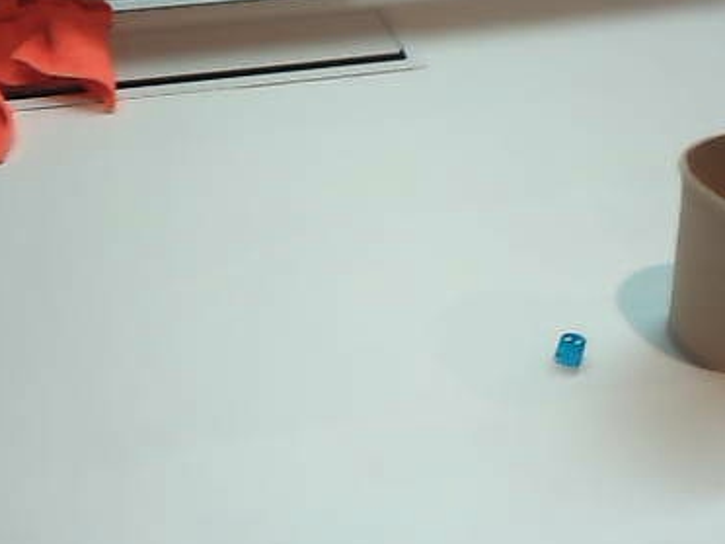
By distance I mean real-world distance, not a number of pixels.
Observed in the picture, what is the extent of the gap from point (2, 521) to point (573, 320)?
272 mm

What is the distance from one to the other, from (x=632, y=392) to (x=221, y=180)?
0.899 feet

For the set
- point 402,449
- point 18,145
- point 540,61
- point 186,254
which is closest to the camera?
point 402,449

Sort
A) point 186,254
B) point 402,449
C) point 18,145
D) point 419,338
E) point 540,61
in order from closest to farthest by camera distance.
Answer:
point 402,449, point 419,338, point 186,254, point 18,145, point 540,61

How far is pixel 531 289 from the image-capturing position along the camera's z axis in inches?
18.05

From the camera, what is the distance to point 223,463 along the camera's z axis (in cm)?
37.4

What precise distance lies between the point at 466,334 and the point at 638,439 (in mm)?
95

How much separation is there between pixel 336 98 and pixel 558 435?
1.056ft

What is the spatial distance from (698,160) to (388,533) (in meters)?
0.213

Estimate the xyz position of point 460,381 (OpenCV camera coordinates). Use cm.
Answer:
(4.6, 5.1, 40.9)

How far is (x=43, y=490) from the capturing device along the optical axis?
0.364 m

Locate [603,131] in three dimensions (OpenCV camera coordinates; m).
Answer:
(0.159, -0.093, 0.583)

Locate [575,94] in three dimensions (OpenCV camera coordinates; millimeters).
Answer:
(151, -125, 622)

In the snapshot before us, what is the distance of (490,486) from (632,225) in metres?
0.205

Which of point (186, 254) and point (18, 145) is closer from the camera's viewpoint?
point (186, 254)

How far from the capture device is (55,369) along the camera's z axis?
417 millimetres

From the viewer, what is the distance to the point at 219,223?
1.660 feet

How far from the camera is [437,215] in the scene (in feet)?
1.676

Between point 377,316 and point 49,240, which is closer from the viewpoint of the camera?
point 377,316

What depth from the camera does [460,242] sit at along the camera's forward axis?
491 millimetres

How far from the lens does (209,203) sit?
1.712ft

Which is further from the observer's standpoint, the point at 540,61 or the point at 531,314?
the point at 540,61

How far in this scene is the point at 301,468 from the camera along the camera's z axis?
371 mm
